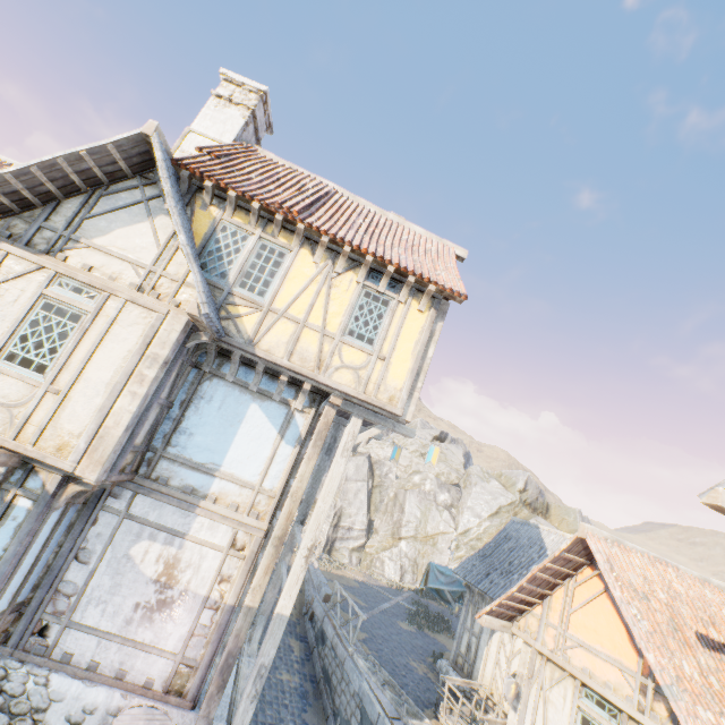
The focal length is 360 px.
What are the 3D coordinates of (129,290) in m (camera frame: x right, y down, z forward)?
(-4.30, -1.33, 6.70)

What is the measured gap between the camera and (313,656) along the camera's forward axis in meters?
14.3

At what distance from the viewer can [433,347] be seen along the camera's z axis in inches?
323

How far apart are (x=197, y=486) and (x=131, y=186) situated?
240 inches

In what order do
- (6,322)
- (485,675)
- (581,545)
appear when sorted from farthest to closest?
1. (485,675)
2. (581,545)
3. (6,322)

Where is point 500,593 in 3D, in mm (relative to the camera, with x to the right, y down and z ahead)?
(4942, 8277, 13016)

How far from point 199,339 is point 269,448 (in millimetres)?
2546

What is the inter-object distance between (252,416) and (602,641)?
8877 mm

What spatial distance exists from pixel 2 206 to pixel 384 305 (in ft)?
24.2

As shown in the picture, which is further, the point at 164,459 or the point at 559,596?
the point at 559,596

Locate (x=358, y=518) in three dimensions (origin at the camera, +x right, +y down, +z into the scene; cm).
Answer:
(-44, 1720, 4003)

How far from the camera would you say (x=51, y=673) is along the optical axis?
5.83 m

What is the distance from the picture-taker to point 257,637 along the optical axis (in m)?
8.54

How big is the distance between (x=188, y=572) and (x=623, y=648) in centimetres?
878

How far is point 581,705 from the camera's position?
7727mm

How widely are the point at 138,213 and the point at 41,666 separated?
26.3ft

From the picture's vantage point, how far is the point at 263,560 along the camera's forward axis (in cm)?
678

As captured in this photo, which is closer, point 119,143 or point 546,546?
point 119,143

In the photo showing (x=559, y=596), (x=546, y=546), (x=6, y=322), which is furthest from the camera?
(x=546, y=546)

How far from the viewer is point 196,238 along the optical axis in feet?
24.6

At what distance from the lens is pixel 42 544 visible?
19.5 feet

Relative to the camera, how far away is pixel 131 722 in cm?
538

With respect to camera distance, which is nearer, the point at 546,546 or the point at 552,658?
the point at 552,658
